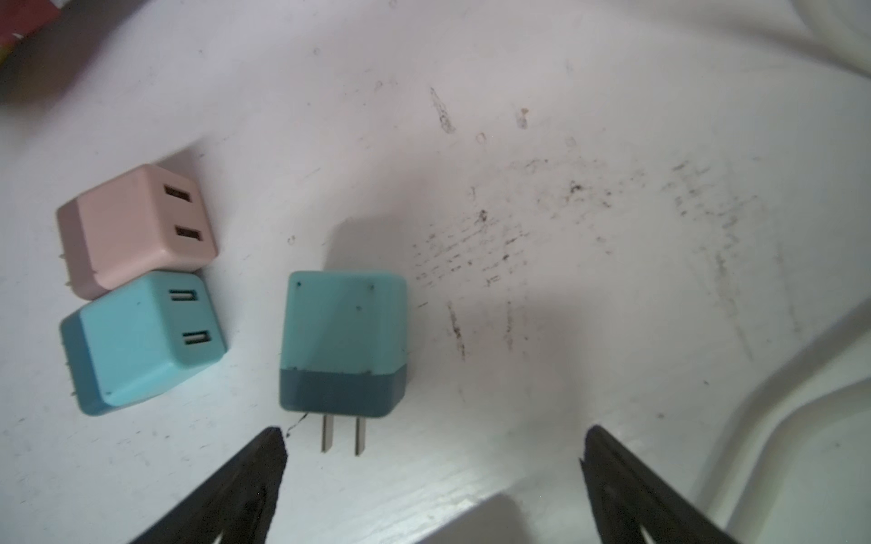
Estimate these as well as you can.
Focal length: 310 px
Input: What distance is the teal adapter located at (346, 316) from the robot's fingertips?
Output: The fingertips are 46 mm from the teal adapter located at (346, 316).
Input: can u tell if the teal plug located at (140, 338) is left or right of gripper
Output: Going by the photo, left.
Input: To center the gripper's aim on the teal plug located at (140, 338), which vertical direction in the camera picture?
Output: Should be up.
Input: How far does the teal plug located at (140, 338) lie from the point of view of this shot?
Output: 116 mm or so.
